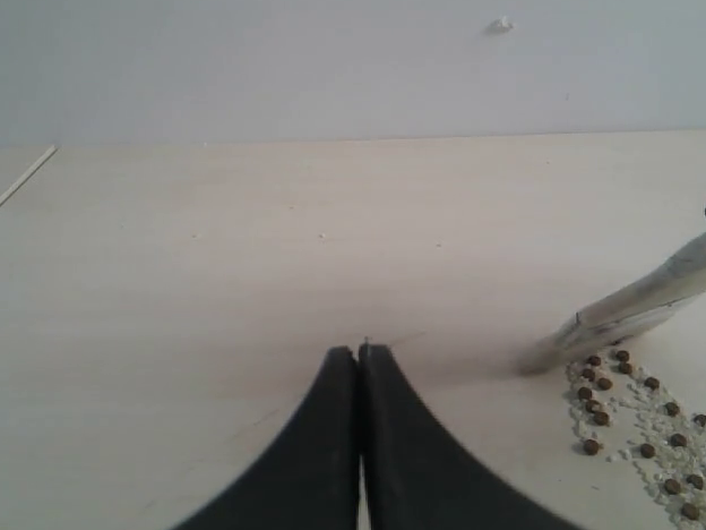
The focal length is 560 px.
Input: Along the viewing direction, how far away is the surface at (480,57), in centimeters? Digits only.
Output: 61.4
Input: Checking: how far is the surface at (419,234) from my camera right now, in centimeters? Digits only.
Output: 50.4
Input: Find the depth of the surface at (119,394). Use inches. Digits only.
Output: 14.5
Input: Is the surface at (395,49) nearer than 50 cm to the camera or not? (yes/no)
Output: No.
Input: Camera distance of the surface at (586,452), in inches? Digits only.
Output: 12.7
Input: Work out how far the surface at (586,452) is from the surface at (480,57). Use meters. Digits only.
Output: 0.446
